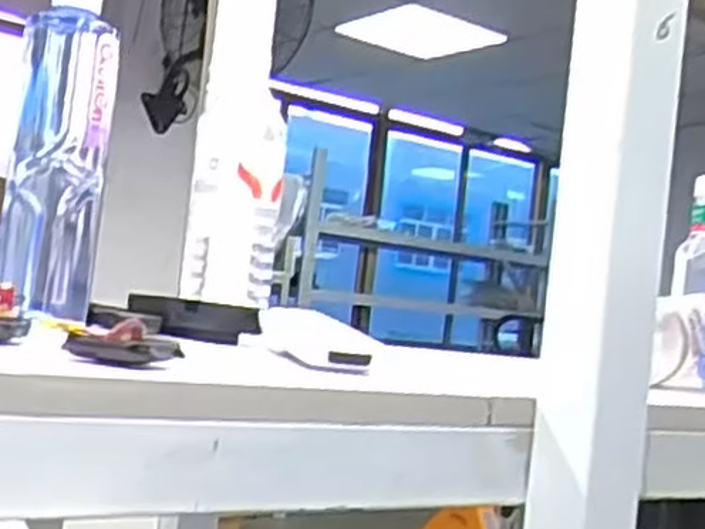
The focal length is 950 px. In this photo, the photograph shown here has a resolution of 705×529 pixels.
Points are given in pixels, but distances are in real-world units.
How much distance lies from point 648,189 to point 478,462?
0.159 meters

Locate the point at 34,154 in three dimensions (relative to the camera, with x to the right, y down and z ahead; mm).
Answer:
(-201, -70, 596)

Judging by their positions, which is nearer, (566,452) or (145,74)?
(566,452)

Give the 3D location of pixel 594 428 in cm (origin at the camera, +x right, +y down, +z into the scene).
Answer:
(11.6, 7.9, 46.1)

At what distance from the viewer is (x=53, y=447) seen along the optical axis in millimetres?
354

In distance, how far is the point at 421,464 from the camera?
45.3cm

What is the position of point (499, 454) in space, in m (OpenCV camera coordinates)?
(0.074, 0.095, 0.481)

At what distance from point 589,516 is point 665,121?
0.197 m

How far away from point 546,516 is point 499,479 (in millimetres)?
29

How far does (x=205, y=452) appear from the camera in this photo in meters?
0.391

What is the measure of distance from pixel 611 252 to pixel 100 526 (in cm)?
244.3

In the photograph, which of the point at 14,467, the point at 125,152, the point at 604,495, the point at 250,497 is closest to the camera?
the point at 14,467

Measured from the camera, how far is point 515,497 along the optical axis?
19.33 inches

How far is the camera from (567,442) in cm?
47.2

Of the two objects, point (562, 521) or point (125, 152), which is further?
point (125, 152)

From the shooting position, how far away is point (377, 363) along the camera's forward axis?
21.14 inches

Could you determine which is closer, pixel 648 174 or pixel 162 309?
pixel 648 174

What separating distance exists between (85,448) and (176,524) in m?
0.466

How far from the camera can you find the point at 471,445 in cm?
46.3

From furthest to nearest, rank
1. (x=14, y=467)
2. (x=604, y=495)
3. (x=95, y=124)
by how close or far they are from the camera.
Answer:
1. (x=95, y=124)
2. (x=604, y=495)
3. (x=14, y=467)

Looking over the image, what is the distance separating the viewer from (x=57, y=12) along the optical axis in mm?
602

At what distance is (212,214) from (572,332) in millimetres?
324

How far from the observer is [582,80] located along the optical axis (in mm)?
493
